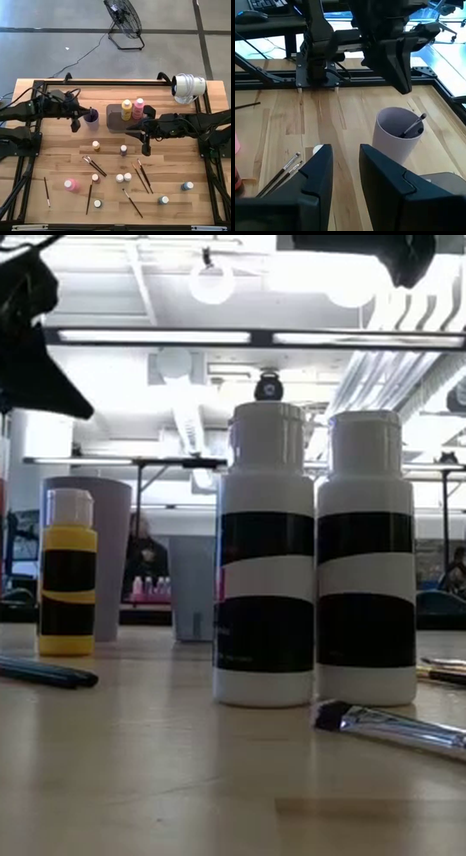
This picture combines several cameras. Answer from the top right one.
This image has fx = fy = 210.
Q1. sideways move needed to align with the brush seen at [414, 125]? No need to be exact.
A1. Right by 129 mm

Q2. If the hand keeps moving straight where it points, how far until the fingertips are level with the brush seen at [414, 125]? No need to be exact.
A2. 218 mm

